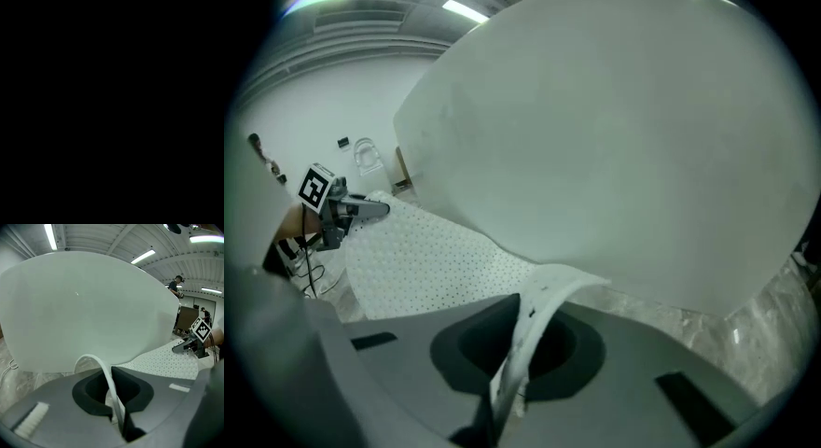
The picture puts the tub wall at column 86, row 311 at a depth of twenty-nine centimetres.
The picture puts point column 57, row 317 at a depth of twenty-four centimetres.
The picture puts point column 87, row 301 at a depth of twenty-seven centimetres.
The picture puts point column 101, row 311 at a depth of thirty-one centimetres.
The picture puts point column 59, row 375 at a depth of thirty-one centimetres.
